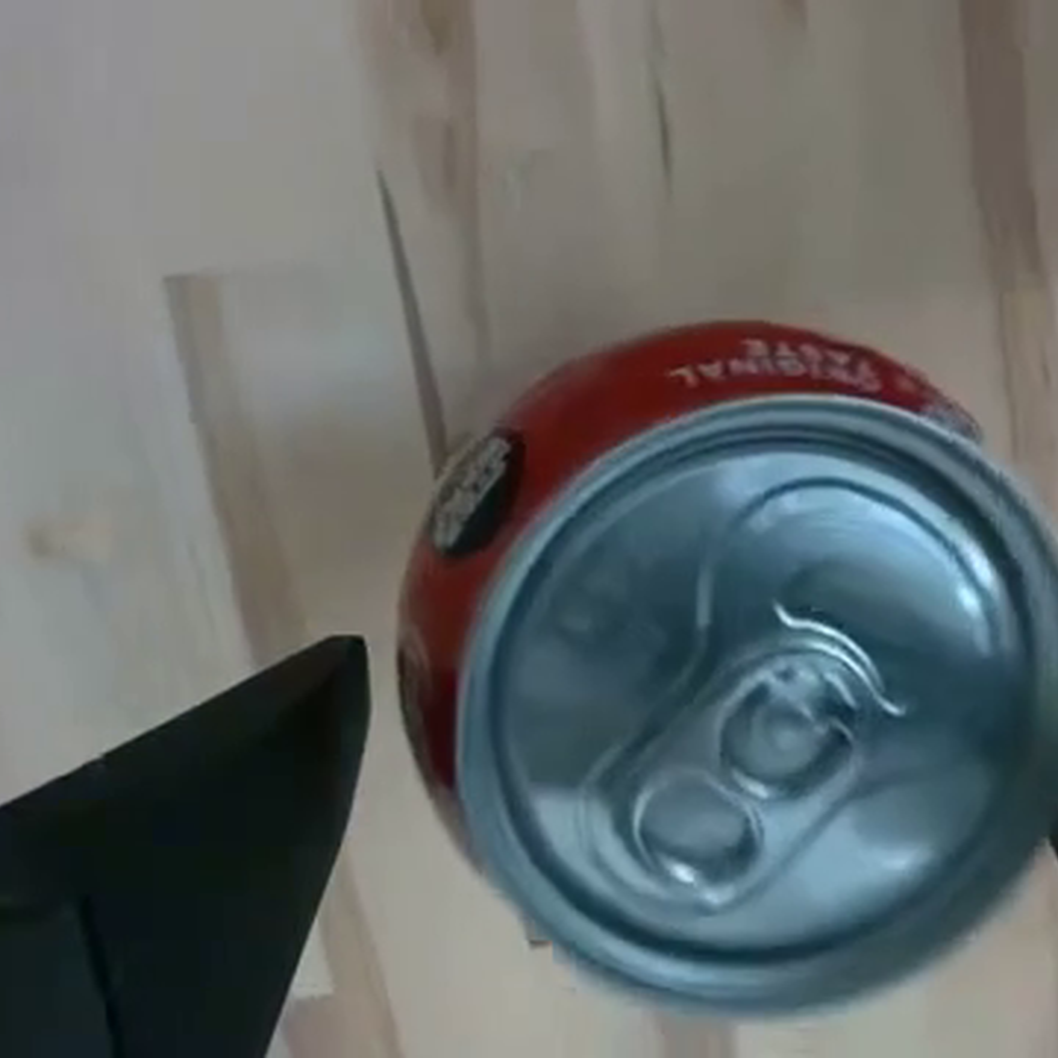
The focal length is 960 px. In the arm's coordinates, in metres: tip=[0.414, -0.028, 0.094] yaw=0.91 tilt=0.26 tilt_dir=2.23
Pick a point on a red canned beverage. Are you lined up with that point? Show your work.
Red canned beverage: at (756, 692)
Where the gripper would land: (707, 683)
Offset right in the image ≈ 0.001 m
Offset up in the image ≈ 0.007 m
Image right, in the arm's axes = (cos(yaw), sin(yaw)) = (cos(0.91), sin(0.91)) = (0.614, 0.790)
Image up, in the arm's axes = (-sin(yaw), cos(yaw)) = (-0.790, 0.614)
Move = offset right × image right + offset up × image up = 0.001 × (0.614, 0.790) + 0.007 × (-0.790, 0.614) = (-0.005, 0.005) m
Goal = tip + move = (0.414, -0.028) + (-0.005, 0.005) = (0.409, -0.023) m
Distance to move = √((-0.005)² + 0.005²) = 0.007 m
Lined up (within 0.02 m)? 0.007 < 0.02, so yes
